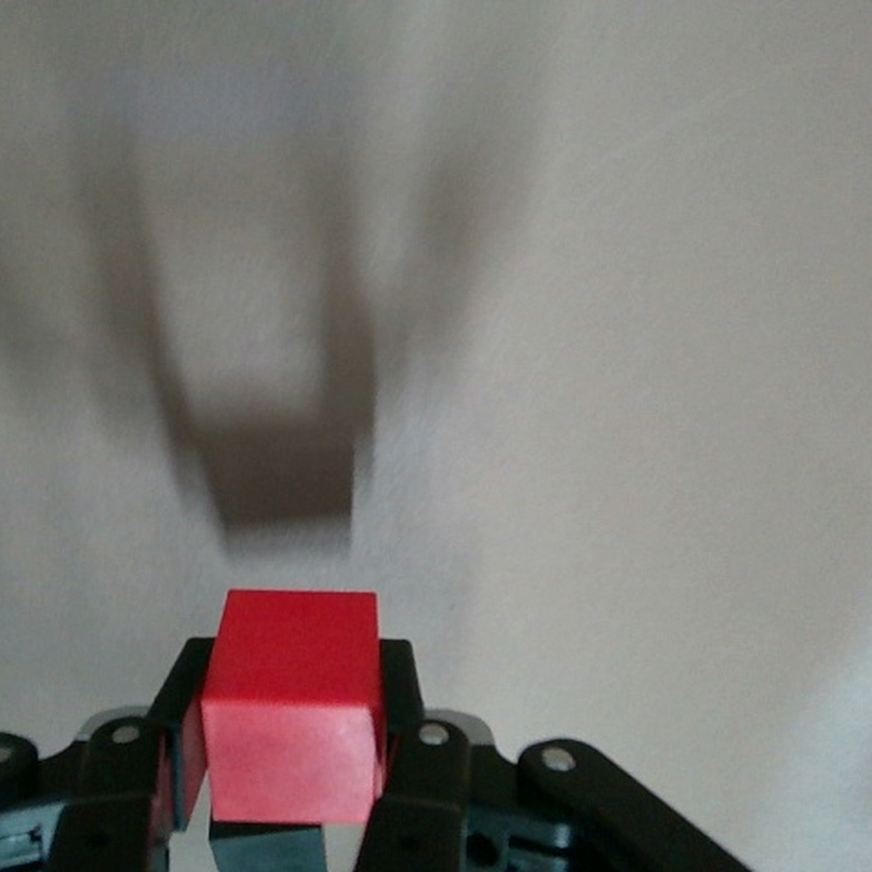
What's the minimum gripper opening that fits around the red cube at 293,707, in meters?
0.034 m
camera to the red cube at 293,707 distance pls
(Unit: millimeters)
131 mm
